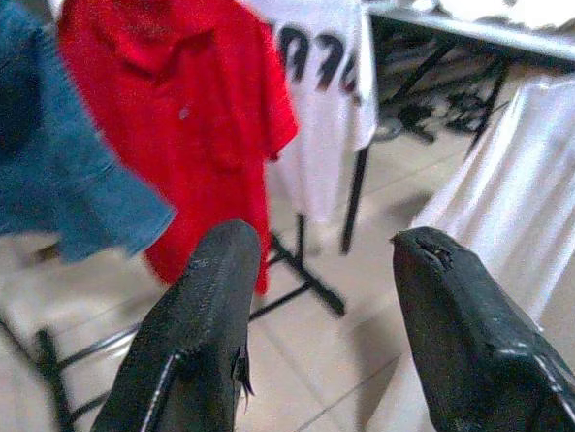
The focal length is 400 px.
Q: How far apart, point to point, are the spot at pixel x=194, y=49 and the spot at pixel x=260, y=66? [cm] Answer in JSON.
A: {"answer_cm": 10.4}
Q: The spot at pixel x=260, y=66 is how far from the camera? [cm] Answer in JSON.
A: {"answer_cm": 59.5}
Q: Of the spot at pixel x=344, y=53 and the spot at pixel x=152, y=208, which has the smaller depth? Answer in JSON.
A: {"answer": "spot at pixel x=152, y=208"}
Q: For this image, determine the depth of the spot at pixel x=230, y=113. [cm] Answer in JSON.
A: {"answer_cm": 64.9}
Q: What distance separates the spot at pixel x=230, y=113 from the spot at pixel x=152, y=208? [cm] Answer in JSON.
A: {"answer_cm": 20.3}
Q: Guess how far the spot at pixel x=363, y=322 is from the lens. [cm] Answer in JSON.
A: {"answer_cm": 102.0}
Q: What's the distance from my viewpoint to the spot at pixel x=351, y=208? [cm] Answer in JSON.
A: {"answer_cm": 110.7}
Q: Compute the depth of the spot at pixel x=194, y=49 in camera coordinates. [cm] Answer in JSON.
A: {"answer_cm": 59.6}
